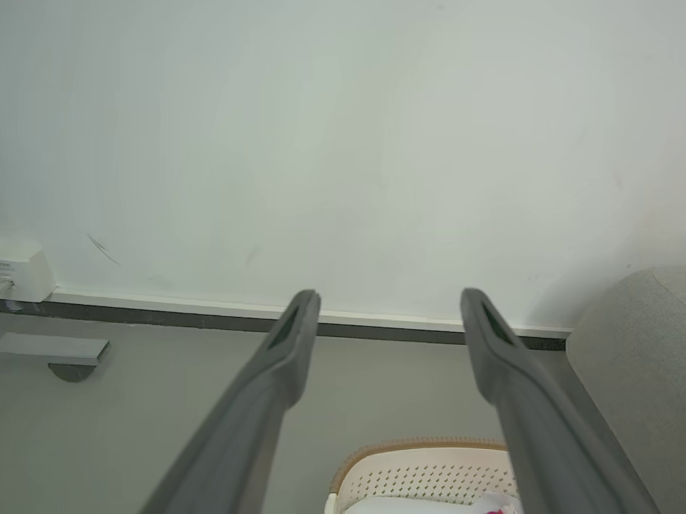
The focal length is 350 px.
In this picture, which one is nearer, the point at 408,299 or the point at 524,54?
the point at 524,54

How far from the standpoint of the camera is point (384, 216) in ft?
2.049

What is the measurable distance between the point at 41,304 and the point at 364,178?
2.222ft

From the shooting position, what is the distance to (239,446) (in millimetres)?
63

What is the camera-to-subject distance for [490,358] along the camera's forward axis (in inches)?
3.03

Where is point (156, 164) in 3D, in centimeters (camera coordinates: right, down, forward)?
(-29.0, -14.5, 58.2)

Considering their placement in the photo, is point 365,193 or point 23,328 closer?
point 365,193

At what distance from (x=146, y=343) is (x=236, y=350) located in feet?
0.562

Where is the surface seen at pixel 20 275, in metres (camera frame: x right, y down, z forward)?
(-0.559, 0.032, 0.642)

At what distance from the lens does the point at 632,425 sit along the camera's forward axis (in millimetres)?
467

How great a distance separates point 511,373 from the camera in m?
0.071

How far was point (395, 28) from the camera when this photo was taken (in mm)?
476

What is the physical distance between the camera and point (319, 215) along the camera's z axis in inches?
24.60

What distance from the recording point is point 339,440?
574mm

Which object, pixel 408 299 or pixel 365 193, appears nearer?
pixel 365 193

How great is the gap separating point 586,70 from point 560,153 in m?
0.125

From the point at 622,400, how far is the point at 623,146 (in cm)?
42.5

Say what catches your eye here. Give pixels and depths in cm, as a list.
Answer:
- basket [424, 471]: 44.5 cm
